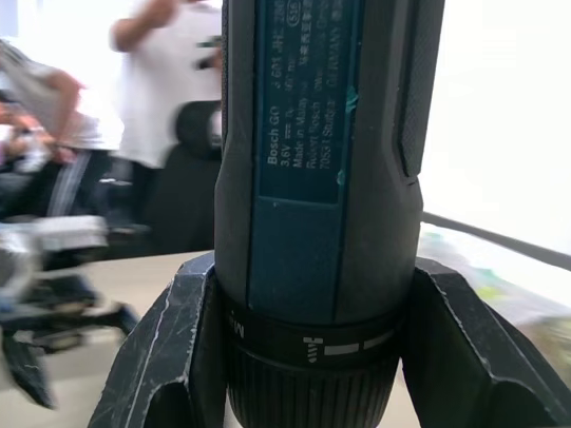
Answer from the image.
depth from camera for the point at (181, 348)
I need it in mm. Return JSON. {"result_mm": 60}
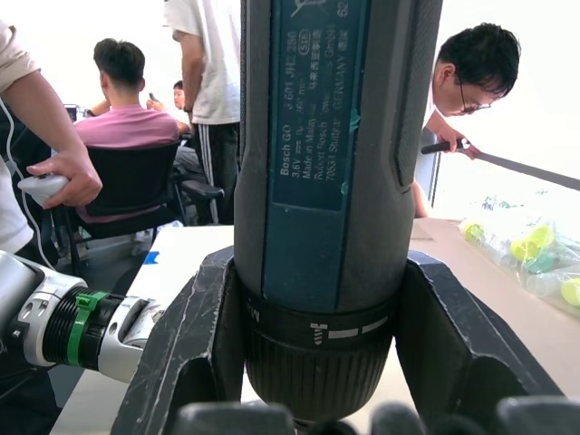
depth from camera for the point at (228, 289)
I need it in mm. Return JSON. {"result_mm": 70}
